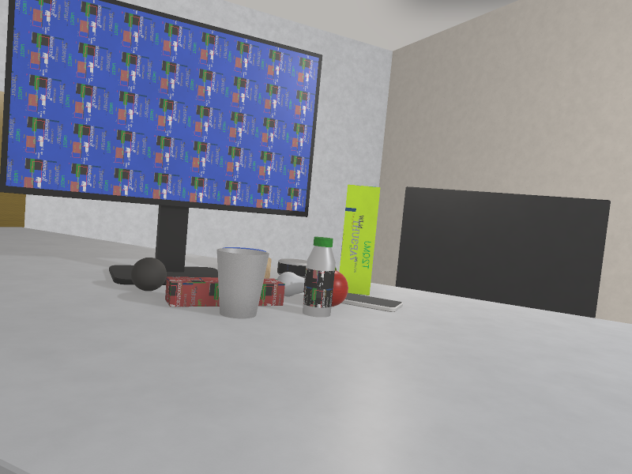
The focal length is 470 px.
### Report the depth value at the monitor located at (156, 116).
35.1 inches

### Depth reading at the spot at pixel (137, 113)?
34.5 inches

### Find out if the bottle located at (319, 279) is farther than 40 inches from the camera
No

